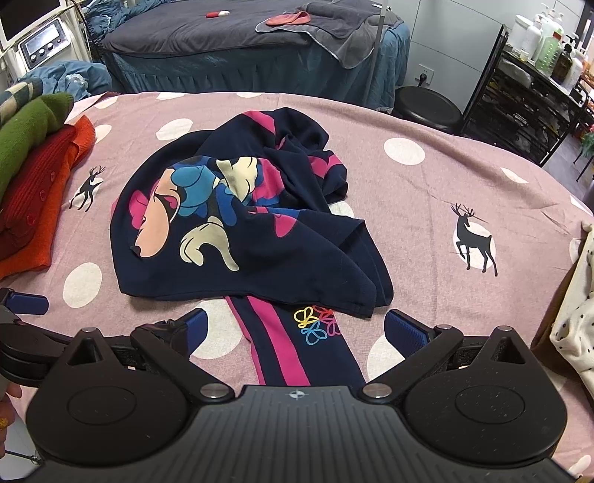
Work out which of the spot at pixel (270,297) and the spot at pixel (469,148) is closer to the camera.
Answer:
spot at pixel (270,297)
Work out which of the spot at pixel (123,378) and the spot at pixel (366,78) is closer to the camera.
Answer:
spot at pixel (123,378)
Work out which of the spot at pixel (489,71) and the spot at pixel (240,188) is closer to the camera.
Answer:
spot at pixel (240,188)
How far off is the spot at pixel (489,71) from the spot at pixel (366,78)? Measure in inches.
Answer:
16.7
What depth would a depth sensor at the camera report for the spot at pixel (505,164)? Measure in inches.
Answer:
13.9
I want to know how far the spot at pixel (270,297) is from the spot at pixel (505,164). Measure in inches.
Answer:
16.8
